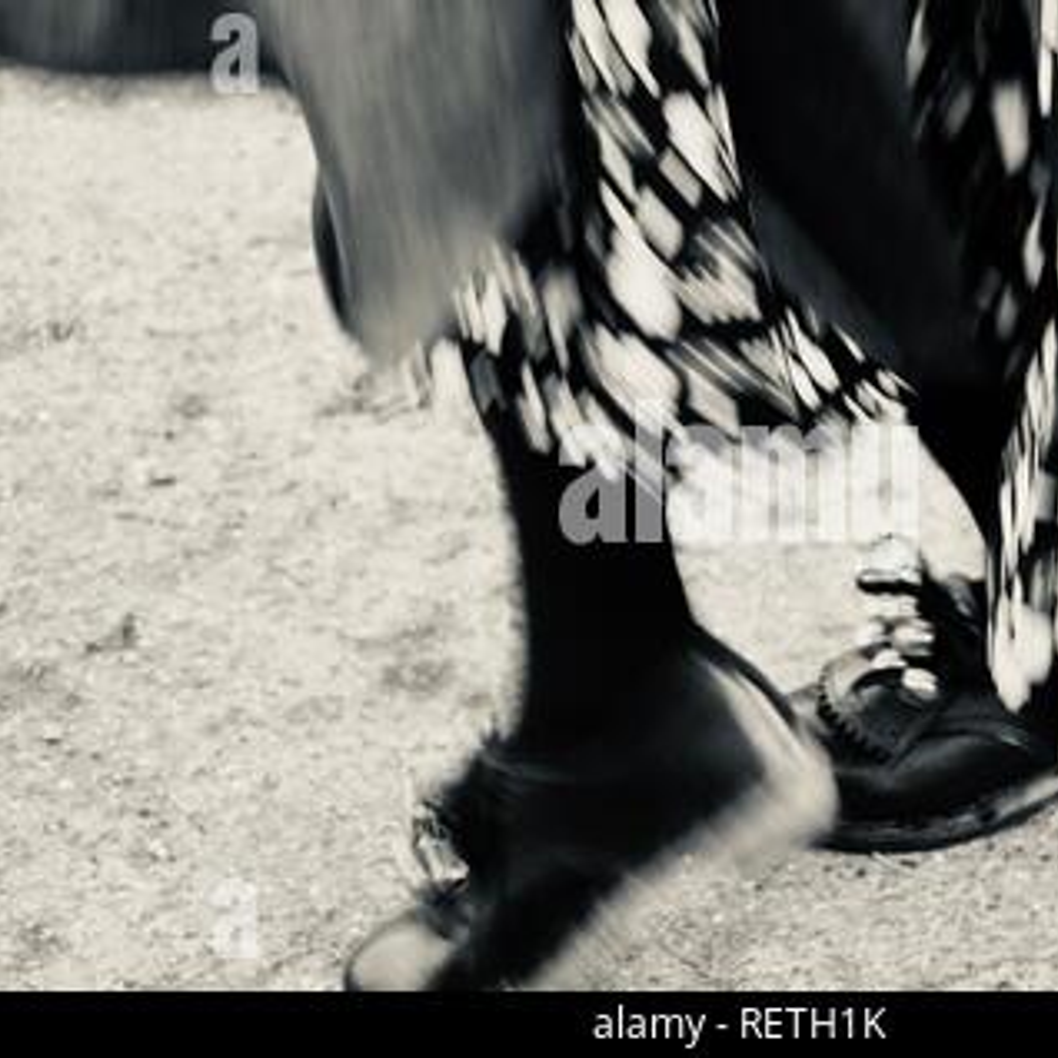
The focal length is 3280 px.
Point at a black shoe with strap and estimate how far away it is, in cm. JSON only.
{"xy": [603, 830], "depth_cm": 166.4}
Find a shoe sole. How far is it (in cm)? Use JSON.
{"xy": [989, 810], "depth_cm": 174.1}
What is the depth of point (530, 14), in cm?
139.4
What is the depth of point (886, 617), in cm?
177.5
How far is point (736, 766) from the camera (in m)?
1.68
